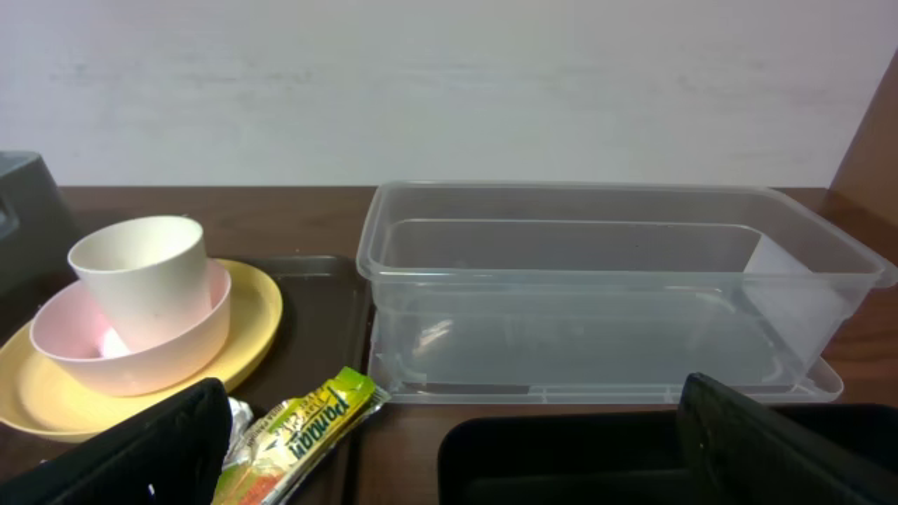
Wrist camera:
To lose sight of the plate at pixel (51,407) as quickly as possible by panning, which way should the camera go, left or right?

right

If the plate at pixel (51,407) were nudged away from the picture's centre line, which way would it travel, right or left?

left

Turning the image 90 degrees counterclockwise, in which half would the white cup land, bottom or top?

bottom

